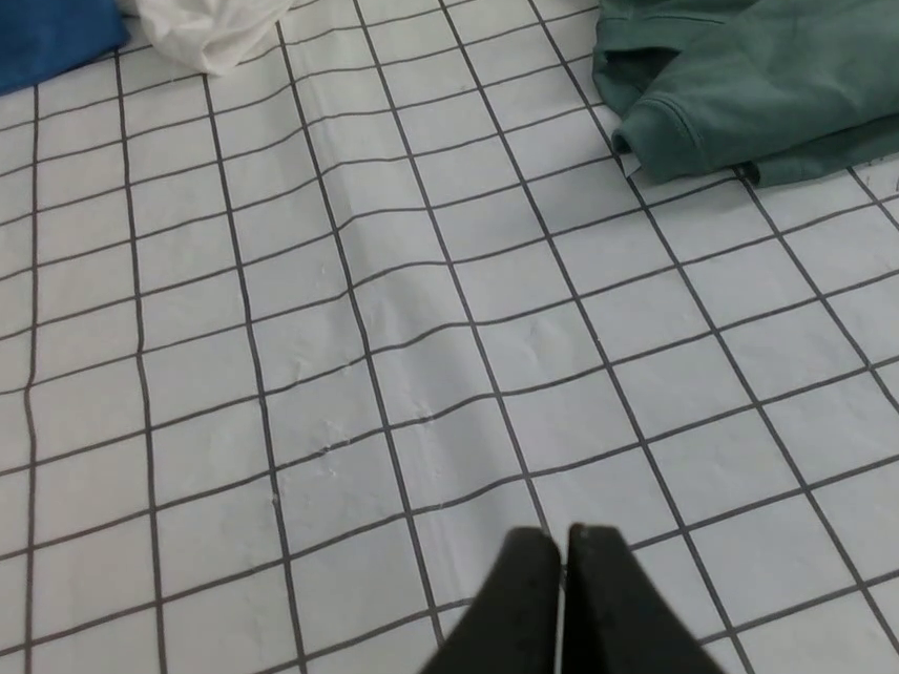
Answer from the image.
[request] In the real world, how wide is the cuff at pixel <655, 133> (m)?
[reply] Roughly 0.027 m
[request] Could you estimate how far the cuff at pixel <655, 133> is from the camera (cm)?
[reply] Roughly 42.0 cm
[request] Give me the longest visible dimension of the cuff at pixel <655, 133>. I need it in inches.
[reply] Roughly 1.7 in
